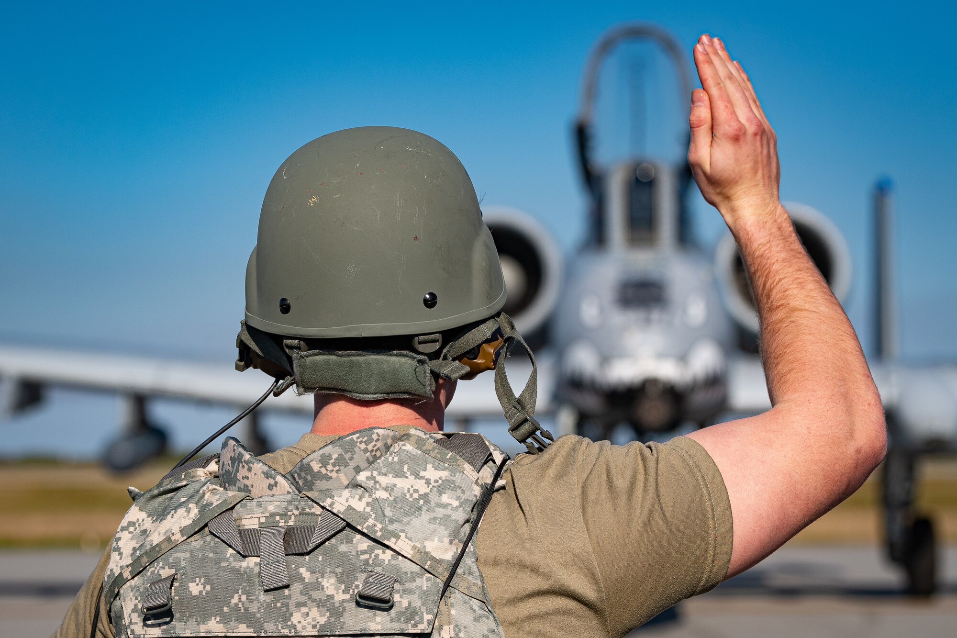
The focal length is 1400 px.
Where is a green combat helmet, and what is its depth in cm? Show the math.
Position in the image: (380, 276)
Endpoints: (285, 161), (532, 451)
Size in the image = √((532 - 285)² + (451 - 161)²) = 381 px
Actual size ≈ 36.9 cm
Depth = focal length × actual size / size in the image = 1400 × 36.9 / 381 = 135.6 cm
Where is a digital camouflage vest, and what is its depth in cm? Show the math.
Position in the image: (310, 543)
Endpoints: (106, 569), (479, 514)
Size in the image = √((479 - 106)² + (569 - 514)²) = 377 px
Actual size ≈ 34.3 cm
Depth = focal length × actual size / size in the image = 1400 × 34.3 / 377 = 127.4 cm
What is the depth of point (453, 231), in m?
1.385
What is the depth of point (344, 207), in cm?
133.9
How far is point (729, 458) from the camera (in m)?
1.277
